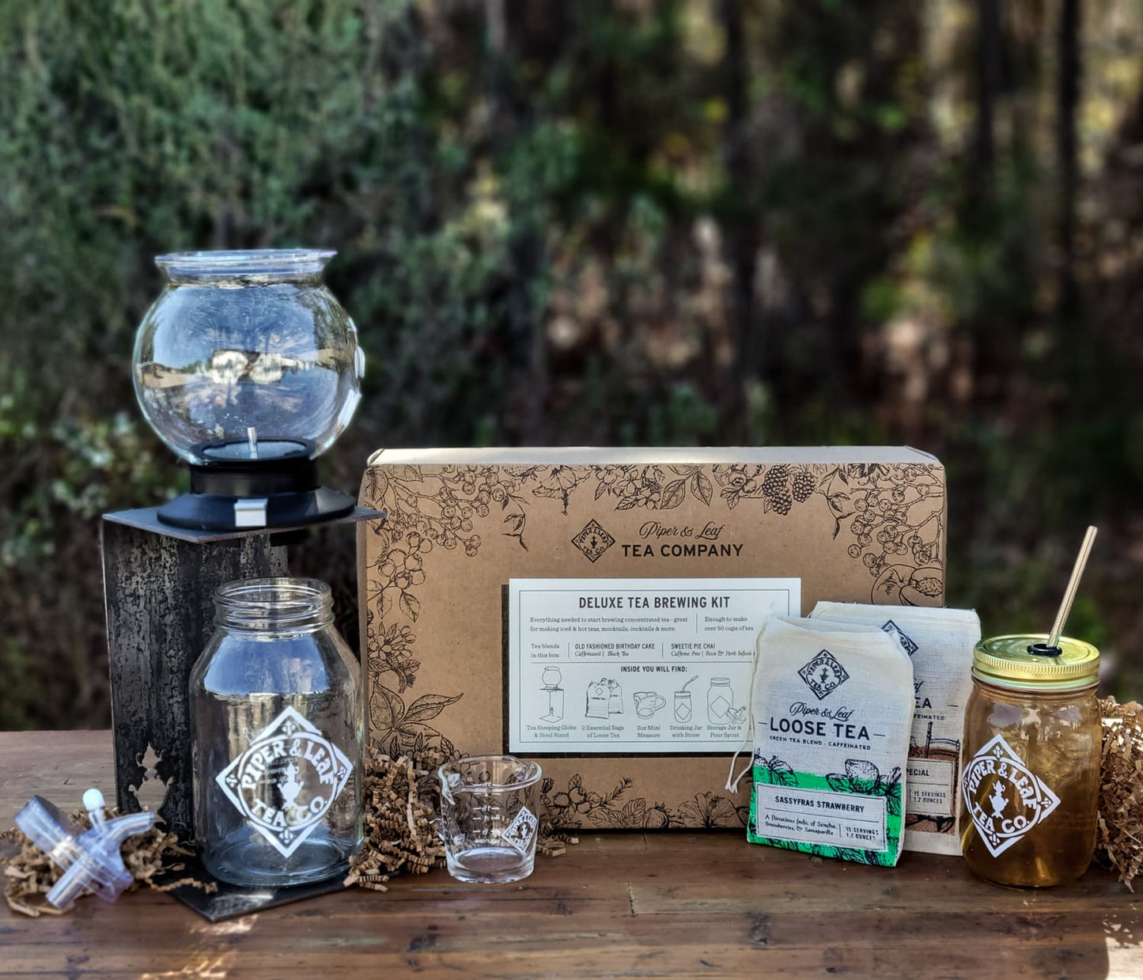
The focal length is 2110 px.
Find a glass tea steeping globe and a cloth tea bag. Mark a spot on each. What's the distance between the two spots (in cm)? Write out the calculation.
Glass tea steeping globe: pixel (249, 384), depth: about 149.9 cm
Cloth tea bag: pixel (930, 710), depth: about 155.2 cm
Difference across the image: about 54.8 cm
Depth difference = 155.2 - 149.9 = 5.3 cm
Straight-line distance = sqrt(difference across the image^2 + depth difference^2) = sqrt(54.8^2 + 5.3^2) = 55.1 cm
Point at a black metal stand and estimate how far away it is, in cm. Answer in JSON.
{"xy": [169, 636], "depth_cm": 156.0}
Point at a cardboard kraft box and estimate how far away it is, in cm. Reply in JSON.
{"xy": [618, 603], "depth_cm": 159.4}
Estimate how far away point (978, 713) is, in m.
1.491
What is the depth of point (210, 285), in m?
1.503
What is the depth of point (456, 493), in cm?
158.8
